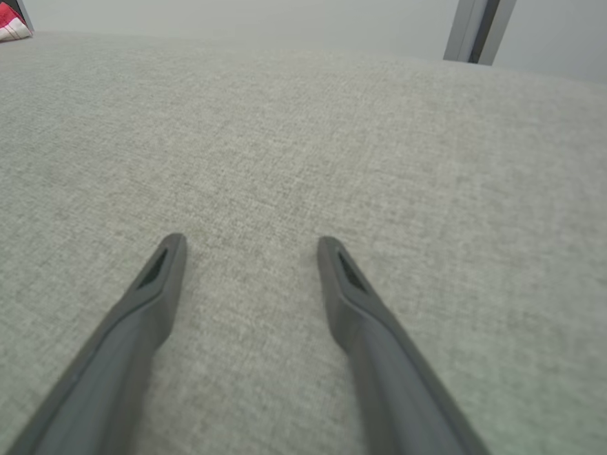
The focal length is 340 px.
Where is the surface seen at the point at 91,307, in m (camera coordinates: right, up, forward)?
(-0.055, -0.021, 0.080)

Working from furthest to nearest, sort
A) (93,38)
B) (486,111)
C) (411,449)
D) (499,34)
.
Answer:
1. (499,34)
2. (93,38)
3. (486,111)
4. (411,449)

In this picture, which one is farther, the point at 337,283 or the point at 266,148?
the point at 266,148

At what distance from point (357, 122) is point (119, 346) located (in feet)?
0.426

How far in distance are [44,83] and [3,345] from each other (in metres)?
0.187

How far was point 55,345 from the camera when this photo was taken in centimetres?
7.3

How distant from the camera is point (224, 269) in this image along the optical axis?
0.297 ft

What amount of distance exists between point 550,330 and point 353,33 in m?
0.549

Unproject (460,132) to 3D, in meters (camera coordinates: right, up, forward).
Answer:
(0.065, 0.040, 0.149)

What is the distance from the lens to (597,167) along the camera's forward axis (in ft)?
0.447

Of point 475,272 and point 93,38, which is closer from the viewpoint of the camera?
point 475,272

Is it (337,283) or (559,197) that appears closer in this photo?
(337,283)

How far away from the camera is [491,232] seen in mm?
107

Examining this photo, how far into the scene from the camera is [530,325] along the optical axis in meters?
0.085

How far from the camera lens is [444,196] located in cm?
11.9

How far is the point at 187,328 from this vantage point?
0.258ft

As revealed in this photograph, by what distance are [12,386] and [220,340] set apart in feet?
0.158

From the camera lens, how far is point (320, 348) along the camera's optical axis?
0.078 m

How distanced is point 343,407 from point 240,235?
2.10 inches

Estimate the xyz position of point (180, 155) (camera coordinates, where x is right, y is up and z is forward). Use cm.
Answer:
(-4.9, 2.9, 12.9)

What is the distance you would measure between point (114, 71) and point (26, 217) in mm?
147

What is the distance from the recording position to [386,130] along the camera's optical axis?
14.8cm

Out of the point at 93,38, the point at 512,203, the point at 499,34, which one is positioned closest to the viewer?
the point at 512,203
